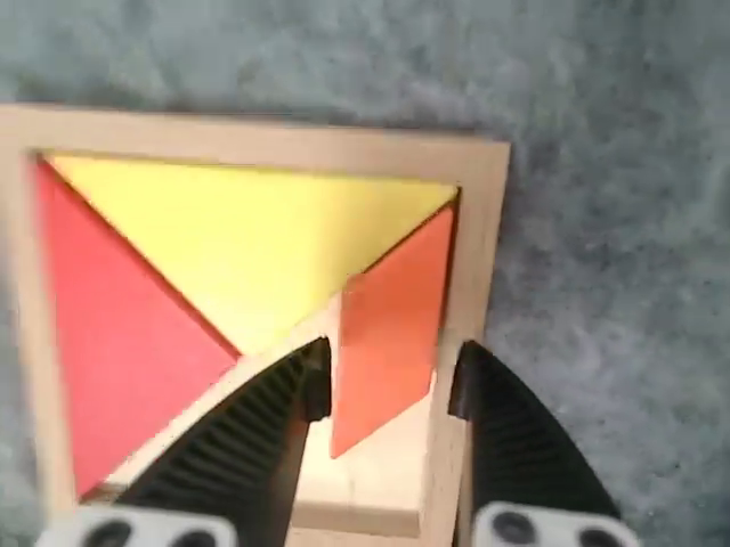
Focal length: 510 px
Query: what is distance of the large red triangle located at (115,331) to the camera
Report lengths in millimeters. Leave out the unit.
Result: 138
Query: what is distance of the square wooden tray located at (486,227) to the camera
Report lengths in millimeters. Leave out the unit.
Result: 127
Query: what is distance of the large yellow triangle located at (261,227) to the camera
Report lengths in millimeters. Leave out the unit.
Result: 129
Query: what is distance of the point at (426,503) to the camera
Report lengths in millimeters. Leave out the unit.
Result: 151
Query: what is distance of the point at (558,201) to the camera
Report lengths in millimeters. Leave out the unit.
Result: 131
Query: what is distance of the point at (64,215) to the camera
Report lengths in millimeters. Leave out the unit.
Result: 129
